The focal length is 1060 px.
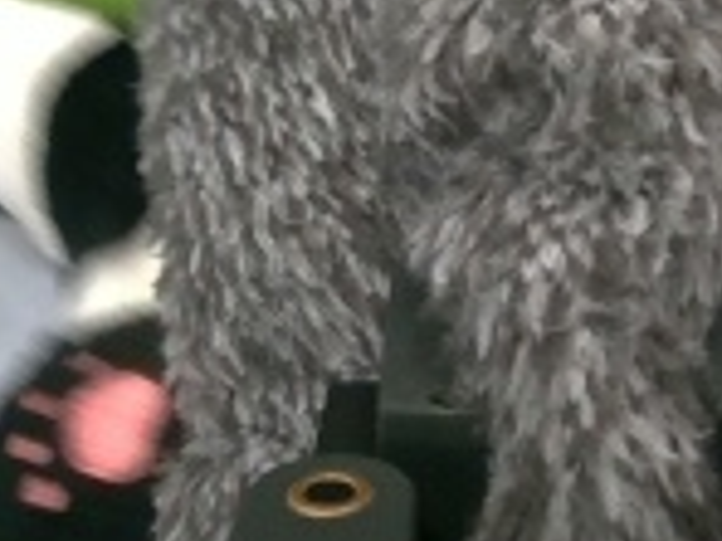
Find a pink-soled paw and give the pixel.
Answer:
(75, 436)

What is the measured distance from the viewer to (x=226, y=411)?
4.19 inches

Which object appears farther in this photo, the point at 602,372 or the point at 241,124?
the point at 241,124

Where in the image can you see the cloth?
(461, 119)

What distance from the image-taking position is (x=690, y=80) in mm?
82

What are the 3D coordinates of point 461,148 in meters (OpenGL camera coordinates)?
(0.009, 0.010, -0.090)

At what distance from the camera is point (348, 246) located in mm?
103

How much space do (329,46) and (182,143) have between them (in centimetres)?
1.9

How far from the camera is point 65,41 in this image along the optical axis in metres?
0.202

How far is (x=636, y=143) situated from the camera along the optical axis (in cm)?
8.2

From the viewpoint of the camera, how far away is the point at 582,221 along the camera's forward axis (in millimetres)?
80

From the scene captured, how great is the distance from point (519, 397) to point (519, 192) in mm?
17

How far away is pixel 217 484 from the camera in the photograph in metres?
0.104

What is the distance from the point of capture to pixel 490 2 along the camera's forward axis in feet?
0.285

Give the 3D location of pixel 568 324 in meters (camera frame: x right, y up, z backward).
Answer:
(0.016, -0.004, -0.078)

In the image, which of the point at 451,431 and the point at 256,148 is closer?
the point at 451,431

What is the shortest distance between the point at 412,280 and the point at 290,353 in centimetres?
1.7

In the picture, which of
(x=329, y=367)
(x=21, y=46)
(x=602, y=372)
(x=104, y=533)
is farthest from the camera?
(x=21, y=46)

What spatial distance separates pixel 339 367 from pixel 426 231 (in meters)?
0.018
